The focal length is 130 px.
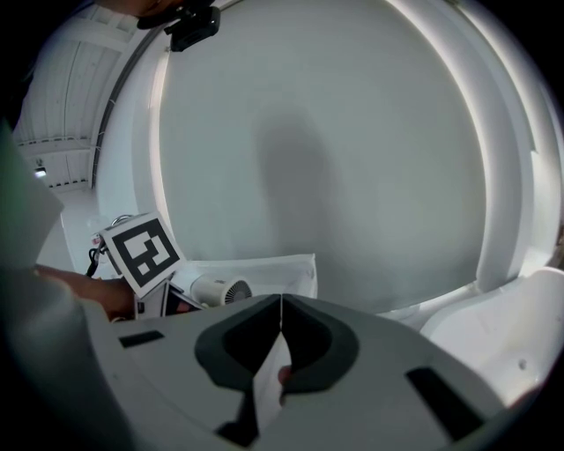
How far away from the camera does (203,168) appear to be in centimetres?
46.0

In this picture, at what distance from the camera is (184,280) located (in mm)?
361

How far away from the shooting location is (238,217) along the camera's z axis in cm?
46.4

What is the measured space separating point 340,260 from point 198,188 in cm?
60.4

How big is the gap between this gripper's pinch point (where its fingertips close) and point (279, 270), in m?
0.156

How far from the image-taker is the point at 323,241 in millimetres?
405

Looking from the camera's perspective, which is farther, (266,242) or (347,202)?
(266,242)

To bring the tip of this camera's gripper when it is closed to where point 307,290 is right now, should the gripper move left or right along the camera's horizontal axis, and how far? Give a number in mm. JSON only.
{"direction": "right", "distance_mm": 49}

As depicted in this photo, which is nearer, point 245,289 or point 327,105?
point 245,289

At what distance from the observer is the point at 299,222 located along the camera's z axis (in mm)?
410

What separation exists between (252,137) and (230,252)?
0.432 meters

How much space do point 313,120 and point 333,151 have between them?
11.2 centimetres

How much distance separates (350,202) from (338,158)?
130 mm

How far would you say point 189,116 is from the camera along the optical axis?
1.388 ft

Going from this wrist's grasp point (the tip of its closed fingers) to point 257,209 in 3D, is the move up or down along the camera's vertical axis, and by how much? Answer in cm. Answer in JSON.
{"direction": "up", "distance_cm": 10.9}

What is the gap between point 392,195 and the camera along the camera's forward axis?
1.044ft

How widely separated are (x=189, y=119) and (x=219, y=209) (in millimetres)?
455

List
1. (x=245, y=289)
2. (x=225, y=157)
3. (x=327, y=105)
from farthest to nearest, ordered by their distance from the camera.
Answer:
(x=225, y=157) > (x=327, y=105) > (x=245, y=289)

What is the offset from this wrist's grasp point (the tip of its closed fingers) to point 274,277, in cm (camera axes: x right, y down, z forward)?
(-1.1, 5.4, 15.7)

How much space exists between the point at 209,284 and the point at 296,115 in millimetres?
478

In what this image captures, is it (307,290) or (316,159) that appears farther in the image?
(316,159)

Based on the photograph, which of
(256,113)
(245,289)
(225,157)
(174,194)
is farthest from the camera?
(174,194)

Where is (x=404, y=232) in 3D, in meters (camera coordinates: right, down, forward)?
(0.380, 0.022, 0.329)

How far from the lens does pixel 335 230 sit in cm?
38.7

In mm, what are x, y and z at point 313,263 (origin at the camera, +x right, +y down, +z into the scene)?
(58, 73, 248)

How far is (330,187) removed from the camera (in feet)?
1.187

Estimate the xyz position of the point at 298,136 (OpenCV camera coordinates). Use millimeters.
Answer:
(45, -262, 347)
